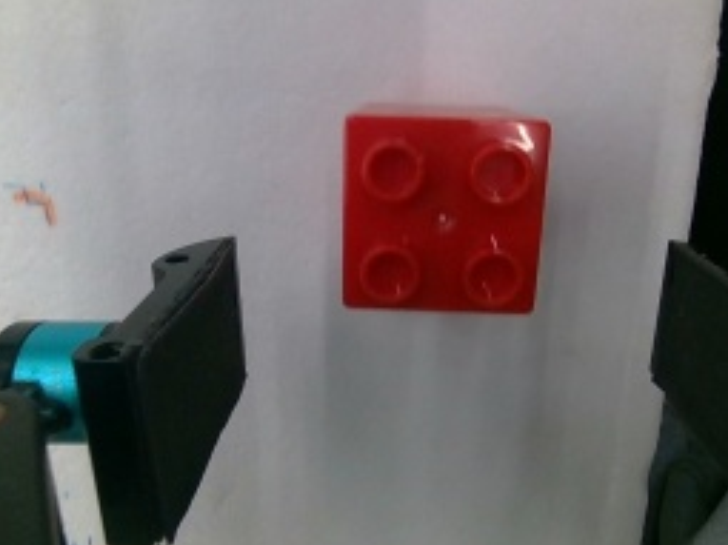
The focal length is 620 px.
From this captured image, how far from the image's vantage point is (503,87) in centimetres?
13.0

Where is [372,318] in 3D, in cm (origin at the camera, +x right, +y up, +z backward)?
(0.2, -1.1, -14.8)

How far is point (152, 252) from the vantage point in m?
0.149

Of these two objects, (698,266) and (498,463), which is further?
(498,463)

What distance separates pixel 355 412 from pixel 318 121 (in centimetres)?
7.2

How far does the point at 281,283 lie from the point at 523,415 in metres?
0.067

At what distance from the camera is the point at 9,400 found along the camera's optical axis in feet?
0.232

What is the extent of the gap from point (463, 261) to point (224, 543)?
4.64 inches

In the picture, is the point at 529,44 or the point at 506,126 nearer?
the point at 506,126

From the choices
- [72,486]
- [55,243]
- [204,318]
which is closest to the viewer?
[204,318]

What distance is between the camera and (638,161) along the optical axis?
13.2cm

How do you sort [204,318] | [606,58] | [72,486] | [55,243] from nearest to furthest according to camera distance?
[204,318] < [606,58] < [55,243] < [72,486]

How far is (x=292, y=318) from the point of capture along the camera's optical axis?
5.92 inches

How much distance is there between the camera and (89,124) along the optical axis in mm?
141

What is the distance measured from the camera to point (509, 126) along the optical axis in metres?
0.093

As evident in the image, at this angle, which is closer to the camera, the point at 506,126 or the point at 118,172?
the point at 506,126

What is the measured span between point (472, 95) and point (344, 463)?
0.096 meters

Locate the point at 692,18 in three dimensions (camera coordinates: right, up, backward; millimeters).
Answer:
(68, 53, -123)

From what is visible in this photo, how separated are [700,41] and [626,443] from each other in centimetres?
9.5

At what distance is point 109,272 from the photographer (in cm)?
15.1

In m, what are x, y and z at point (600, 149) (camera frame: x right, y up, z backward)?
(0.052, 0.027, -0.132)

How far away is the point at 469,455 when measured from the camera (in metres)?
0.157
